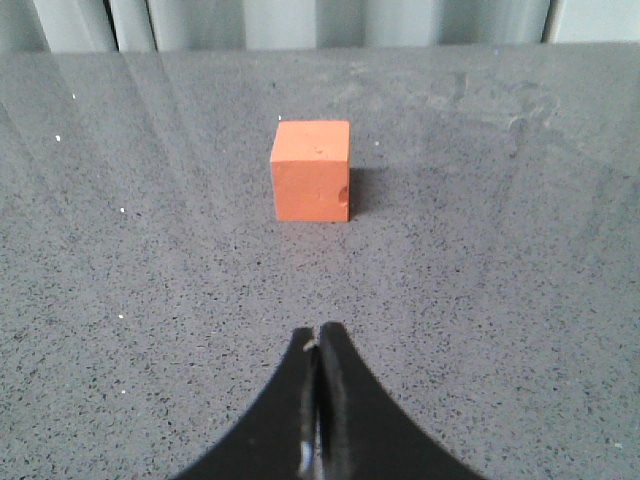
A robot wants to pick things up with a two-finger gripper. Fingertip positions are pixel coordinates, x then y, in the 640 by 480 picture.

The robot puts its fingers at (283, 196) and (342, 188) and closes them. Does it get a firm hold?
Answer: No

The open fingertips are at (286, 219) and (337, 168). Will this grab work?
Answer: No

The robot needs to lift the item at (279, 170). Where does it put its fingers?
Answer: [[265, 170], [362, 171]]

